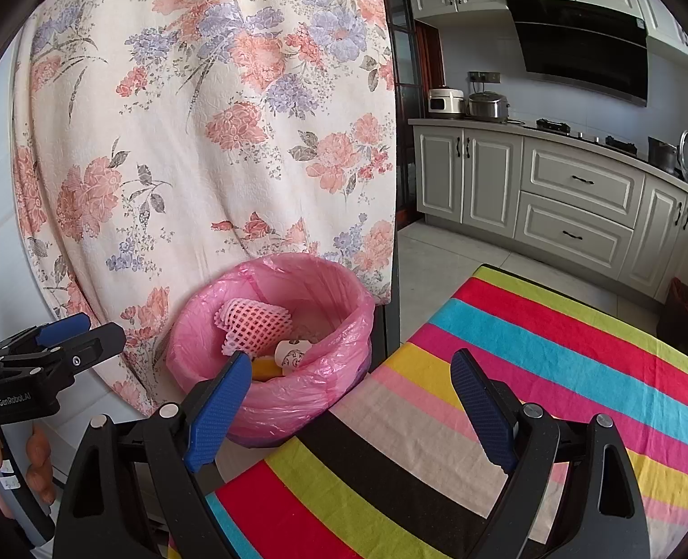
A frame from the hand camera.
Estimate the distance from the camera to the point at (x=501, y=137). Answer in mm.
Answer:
1233 mm.
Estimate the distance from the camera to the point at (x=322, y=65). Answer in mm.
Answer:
373 mm.
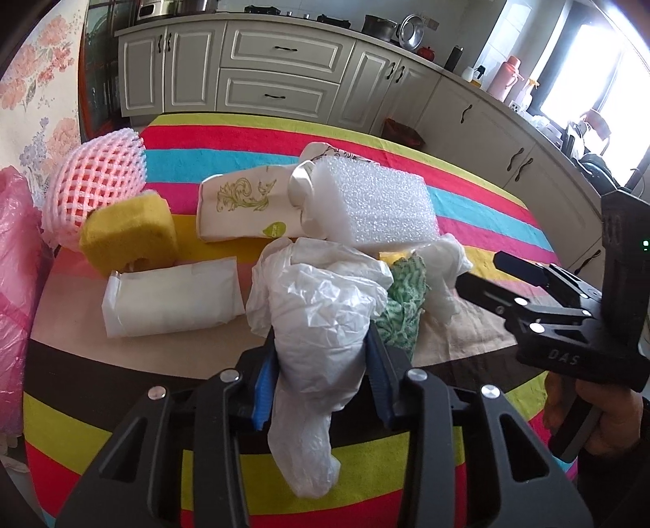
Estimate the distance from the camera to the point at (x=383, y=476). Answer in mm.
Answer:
114 mm.
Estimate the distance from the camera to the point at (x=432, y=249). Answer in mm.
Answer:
177 mm.
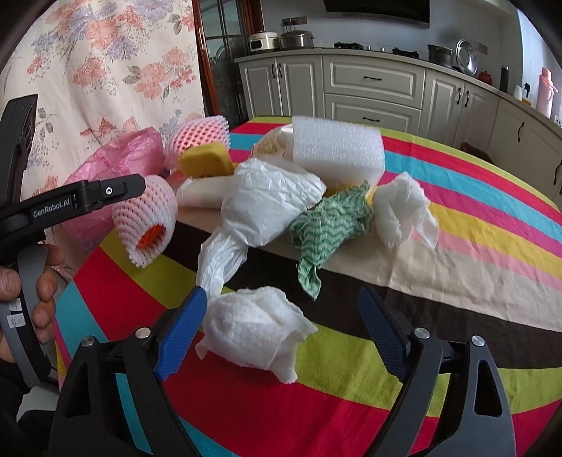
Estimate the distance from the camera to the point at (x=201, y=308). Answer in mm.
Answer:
105 mm.
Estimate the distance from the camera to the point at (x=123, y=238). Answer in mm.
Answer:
169 mm.
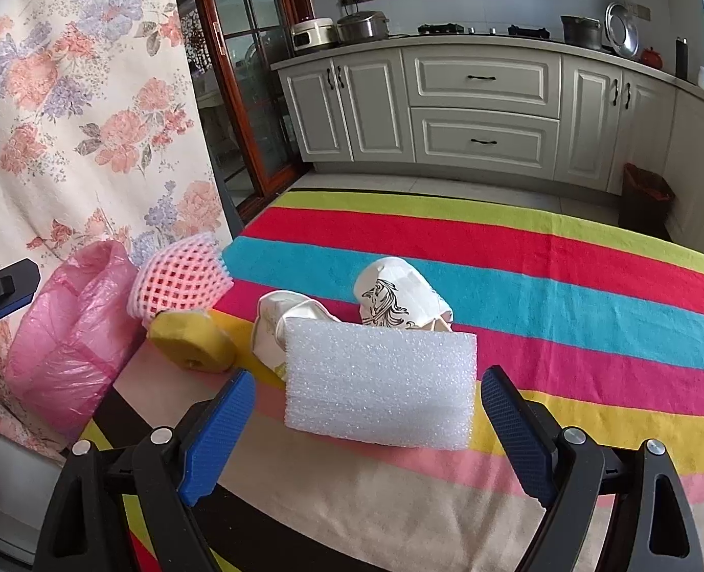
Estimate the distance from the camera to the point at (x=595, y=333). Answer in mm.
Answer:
184 mm.
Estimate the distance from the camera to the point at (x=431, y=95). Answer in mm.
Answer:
1277 mm.
